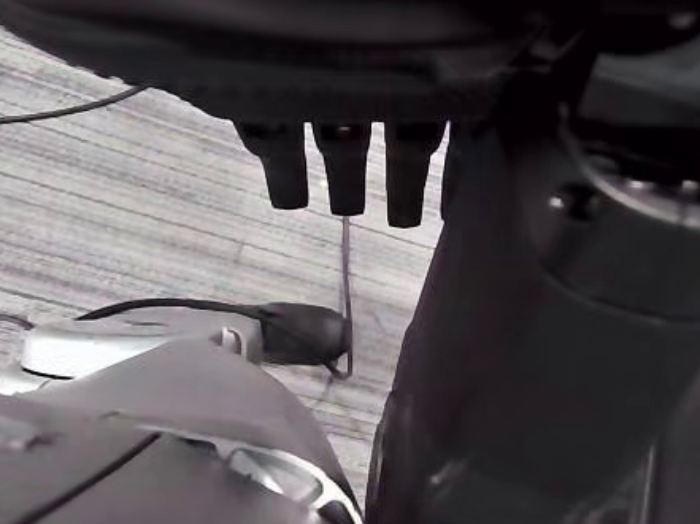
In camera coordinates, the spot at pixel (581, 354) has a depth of 95mm.
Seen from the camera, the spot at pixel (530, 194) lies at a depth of 87mm.
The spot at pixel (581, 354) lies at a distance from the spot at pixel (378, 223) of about 550mm.
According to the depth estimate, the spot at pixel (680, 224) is 76mm from the camera.
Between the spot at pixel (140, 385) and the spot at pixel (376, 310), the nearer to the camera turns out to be the spot at pixel (140, 385).
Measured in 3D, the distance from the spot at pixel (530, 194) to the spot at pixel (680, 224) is 25mm.
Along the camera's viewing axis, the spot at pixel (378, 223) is 640mm out.
